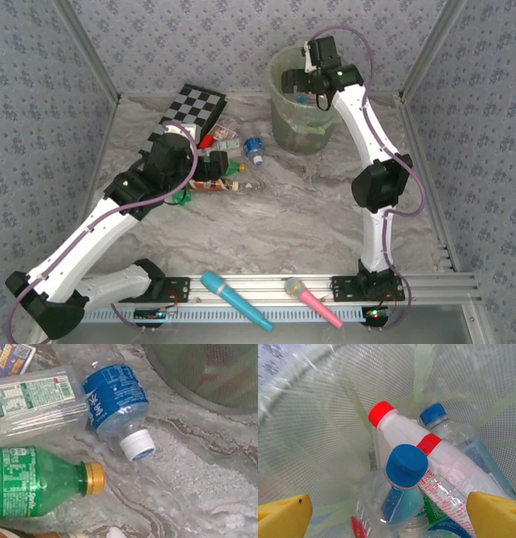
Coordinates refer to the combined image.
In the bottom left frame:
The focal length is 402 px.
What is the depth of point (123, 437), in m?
0.390
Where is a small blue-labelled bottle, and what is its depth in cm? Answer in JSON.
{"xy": [115, 398], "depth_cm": 38.0}
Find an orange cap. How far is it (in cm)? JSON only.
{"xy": [95, 479], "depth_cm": 35.7}
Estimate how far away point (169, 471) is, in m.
0.431
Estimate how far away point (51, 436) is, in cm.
38.9
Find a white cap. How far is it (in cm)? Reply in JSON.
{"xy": [138, 445], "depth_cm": 38.5}
